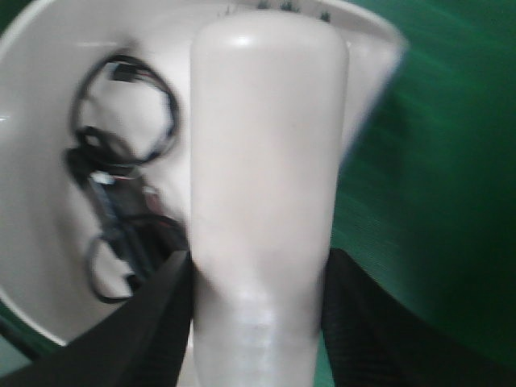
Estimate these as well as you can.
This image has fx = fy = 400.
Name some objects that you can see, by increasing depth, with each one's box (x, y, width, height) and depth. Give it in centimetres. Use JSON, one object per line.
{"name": "black cable", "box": [70, 54, 110, 115], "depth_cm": 22.9}
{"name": "black cable", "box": [85, 214, 103, 90], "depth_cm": 23.5}
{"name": "white bowl", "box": [0, 0, 406, 344], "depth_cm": 24.8}

